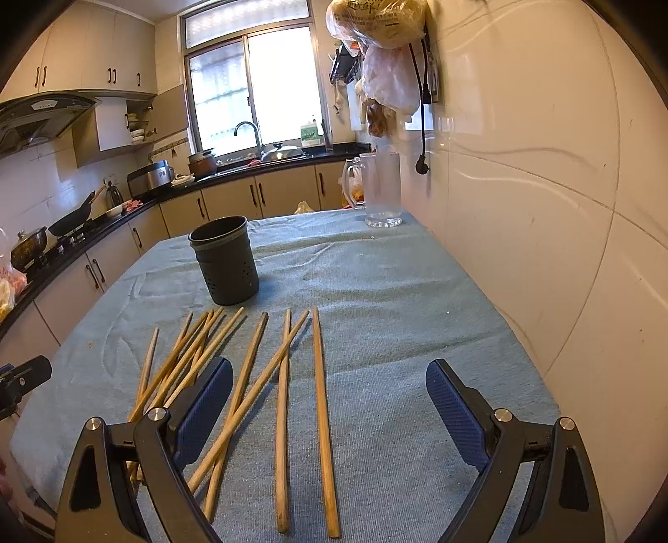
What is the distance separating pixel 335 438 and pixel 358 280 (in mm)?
224

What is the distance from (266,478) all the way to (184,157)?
2340 millimetres

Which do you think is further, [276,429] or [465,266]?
[465,266]

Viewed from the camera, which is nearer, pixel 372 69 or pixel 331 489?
pixel 331 489

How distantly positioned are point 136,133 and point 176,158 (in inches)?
18.83

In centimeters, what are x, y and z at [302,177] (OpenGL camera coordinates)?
(-16.0, 66.0, -143.2)

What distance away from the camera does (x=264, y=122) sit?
174.7 cm

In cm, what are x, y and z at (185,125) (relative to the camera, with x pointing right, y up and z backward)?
(-120.3, 136.4, -158.2)

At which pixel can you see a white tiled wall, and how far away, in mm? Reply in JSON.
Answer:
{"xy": [543, 209], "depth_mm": 262}

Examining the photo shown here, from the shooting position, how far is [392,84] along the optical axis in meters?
0.546

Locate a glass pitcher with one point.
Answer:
(382,190)

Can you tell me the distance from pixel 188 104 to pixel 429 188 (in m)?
2.153

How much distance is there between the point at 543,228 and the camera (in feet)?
0.888

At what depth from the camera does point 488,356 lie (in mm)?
210

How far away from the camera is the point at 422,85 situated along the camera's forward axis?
1.628ft

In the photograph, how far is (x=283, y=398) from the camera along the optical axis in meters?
0.203

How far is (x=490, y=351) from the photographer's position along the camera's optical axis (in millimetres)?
213

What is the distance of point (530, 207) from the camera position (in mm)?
290

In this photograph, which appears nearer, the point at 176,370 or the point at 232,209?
the point at 176,370
